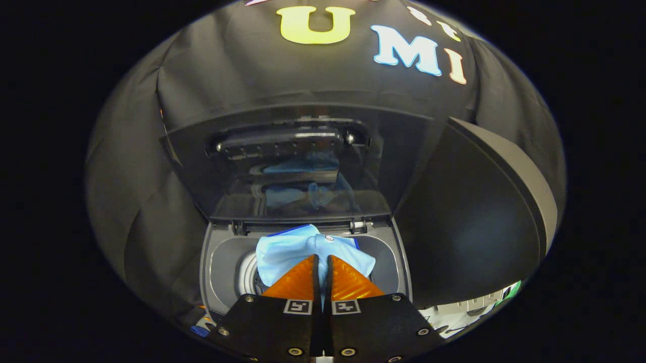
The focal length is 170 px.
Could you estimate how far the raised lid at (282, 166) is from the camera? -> I'd estimate 226 mm.
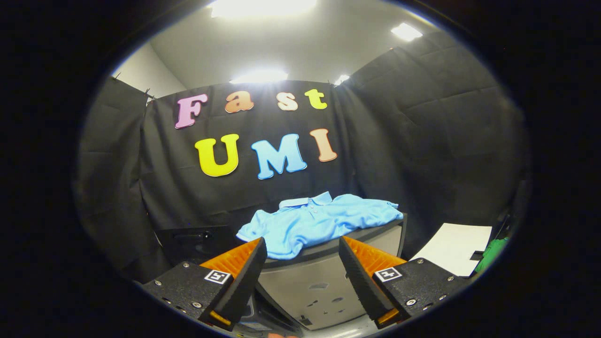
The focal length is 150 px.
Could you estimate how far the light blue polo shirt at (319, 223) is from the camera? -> I'd estimate 328 mm.
